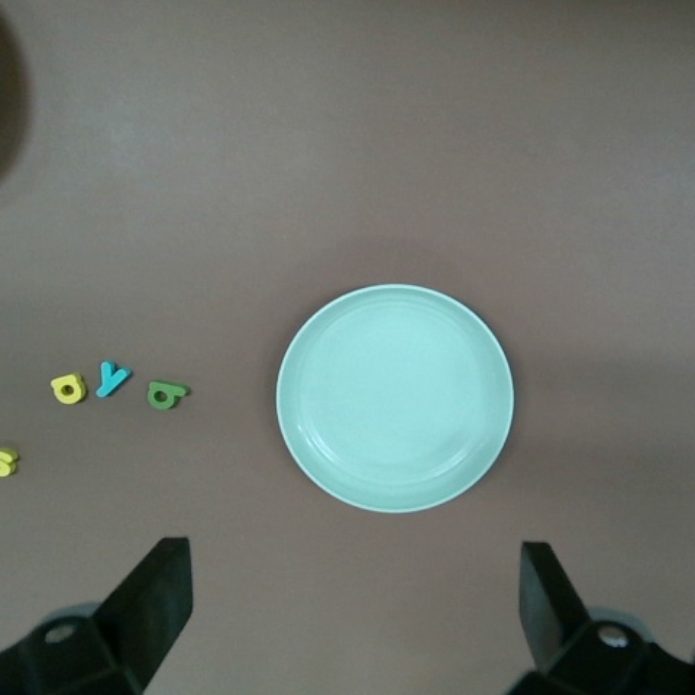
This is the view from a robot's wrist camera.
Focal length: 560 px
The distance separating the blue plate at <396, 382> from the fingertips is 32.6 centimetres.
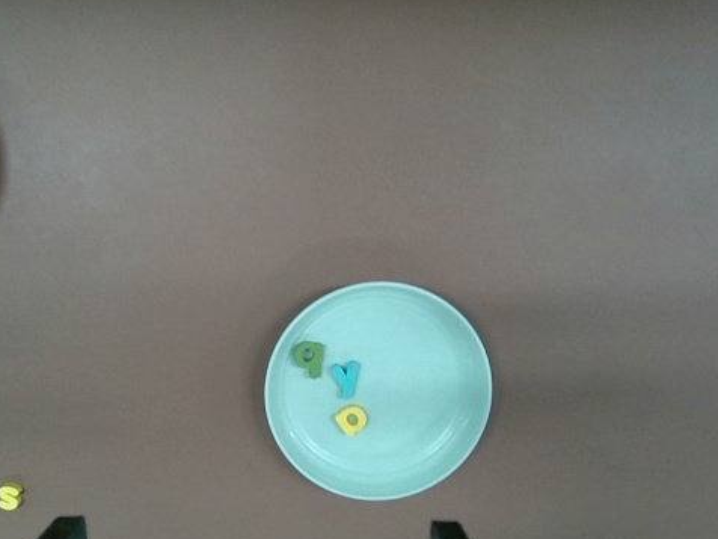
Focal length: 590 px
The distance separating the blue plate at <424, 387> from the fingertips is 38.6 centimetres.
